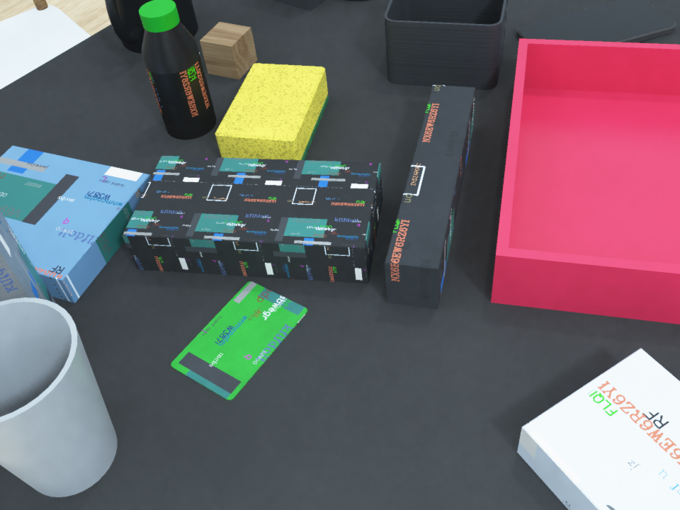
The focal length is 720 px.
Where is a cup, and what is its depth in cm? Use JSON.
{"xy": [62, 417], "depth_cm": 36.8}
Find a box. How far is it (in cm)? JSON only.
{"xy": [258, 218], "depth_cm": 51.3}
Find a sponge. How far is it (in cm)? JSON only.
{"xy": [274, 112], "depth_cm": 60.4}
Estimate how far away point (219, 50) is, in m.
0.69
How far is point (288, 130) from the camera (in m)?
0.58
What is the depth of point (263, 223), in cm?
51.0
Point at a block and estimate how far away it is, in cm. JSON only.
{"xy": [229, 50], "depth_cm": 68.6}
